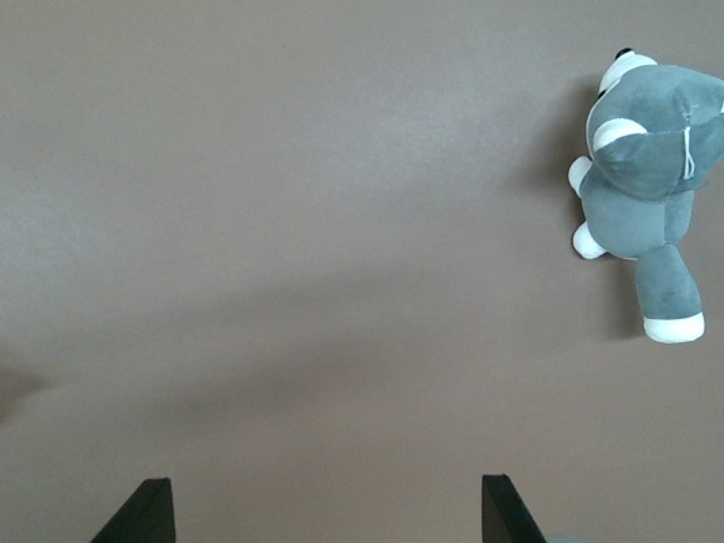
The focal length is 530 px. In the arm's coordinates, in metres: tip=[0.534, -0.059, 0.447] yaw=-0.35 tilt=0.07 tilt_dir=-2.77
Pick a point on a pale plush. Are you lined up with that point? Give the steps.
Pale plush: at (662, 125)
Where the gripper would land: (370, 281)
Gap right in the picture ≈ 0.246 m
Gap up in the picture ≈ 0.151 m
Picture right, in the arm's axes = (cos(yaw), sin(yaw)) = (cos(-0.35), sin(-0.35)) = (0.939, -0.343)
Picture up, in the arm's axes = (-sin(yaw), cos(yaw)) = (0.343, 0.939)
Move = gap right × picture right + gap up × picture up = 0.246 × (0.939, -0.343) + 0.151 × (0.343, 0.939) = (0.283, 0.057) m
Goal = tip + move = (0.534, -0.059) + (0.283, 0.057) = (0.817, -0.002) m
Length of the move = √(0.283² + 0.057²) = 0.289 m
Lined up (within 0.02 m)? 0.289 ≥ 0.02, so no
